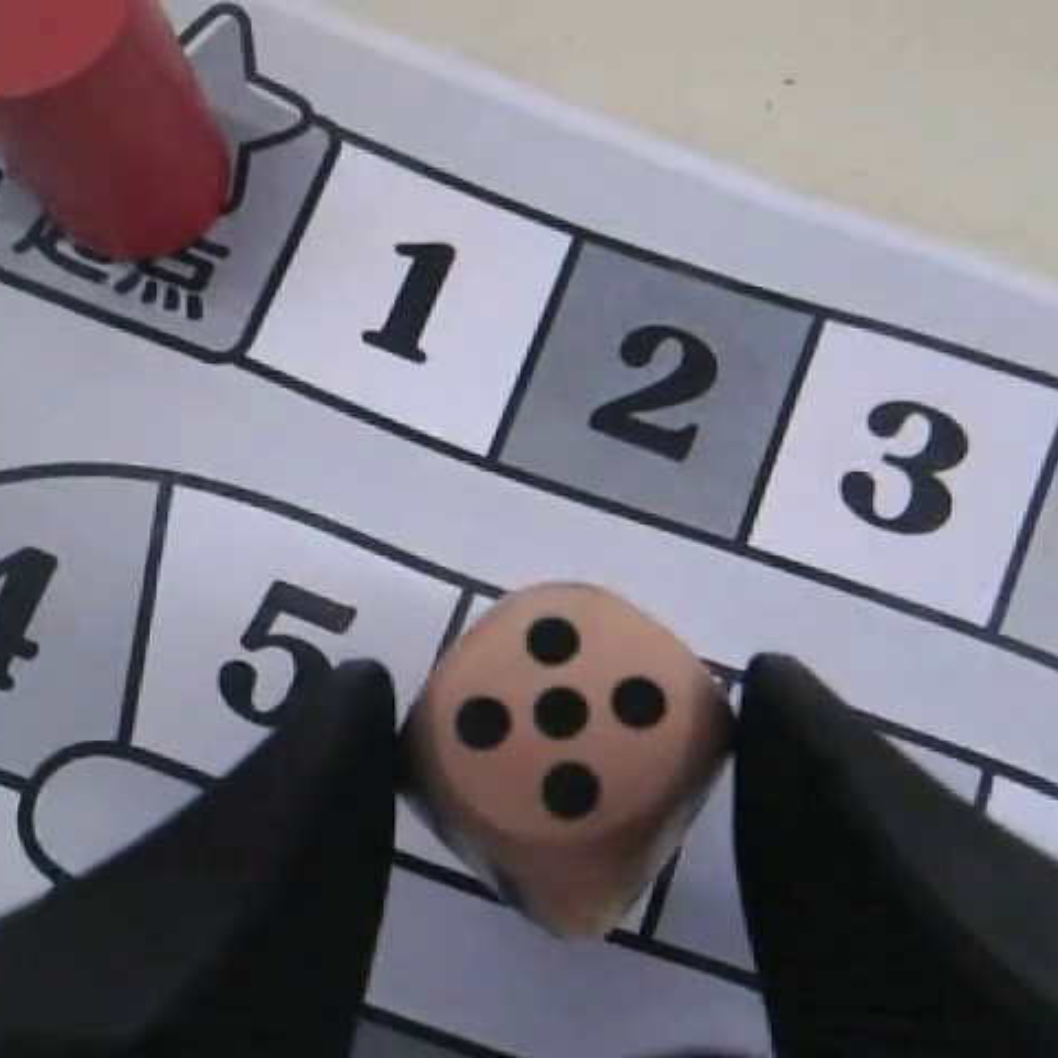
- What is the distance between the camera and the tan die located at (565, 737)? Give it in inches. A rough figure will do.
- Approximately 4 inches.
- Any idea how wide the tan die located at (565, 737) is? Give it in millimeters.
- Approximately 30 millimeters.
